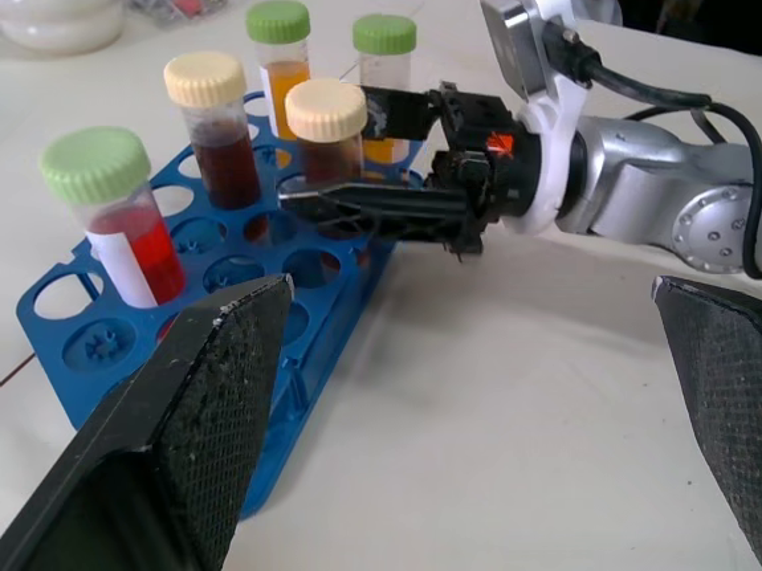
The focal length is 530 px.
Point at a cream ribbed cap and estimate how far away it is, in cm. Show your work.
Position in the image: (325, 107)
Endpoints: (286, 110), (366, 110)
Apparent span = 366 - 286 = 80 px
Real span ~ 3.3 cm
Depth = focal length * real span / apparent span = 530 * 3.3 / 80 = 21.9 cm
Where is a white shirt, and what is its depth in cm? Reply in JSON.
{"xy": [599, 7], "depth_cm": 80.7}
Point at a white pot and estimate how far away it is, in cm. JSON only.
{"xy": [60, 1], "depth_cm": 44.6}
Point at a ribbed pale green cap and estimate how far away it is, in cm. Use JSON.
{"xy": [96, 166], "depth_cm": 18.7}
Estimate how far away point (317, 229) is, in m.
0.27
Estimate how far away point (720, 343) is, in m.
0.08
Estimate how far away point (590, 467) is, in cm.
24.0
